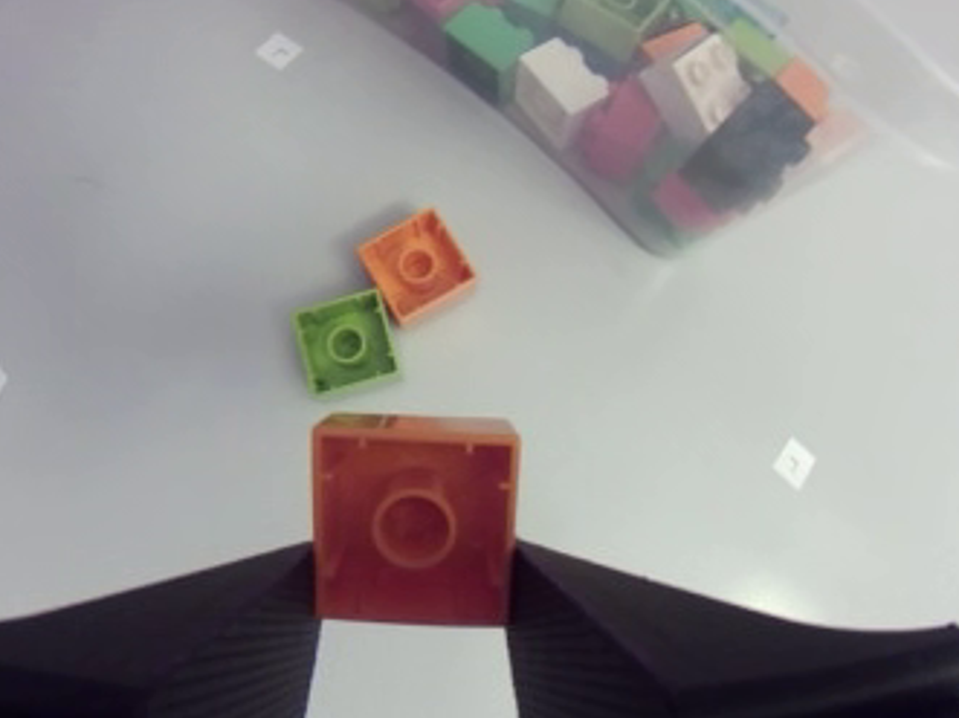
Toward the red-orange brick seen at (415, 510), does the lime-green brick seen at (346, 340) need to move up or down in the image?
down
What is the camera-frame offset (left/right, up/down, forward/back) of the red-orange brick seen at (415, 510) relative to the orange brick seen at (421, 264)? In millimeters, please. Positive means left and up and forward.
[1, -63, -135]
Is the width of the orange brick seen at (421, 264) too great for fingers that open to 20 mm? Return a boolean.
True
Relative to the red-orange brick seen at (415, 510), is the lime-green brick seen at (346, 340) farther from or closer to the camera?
farther
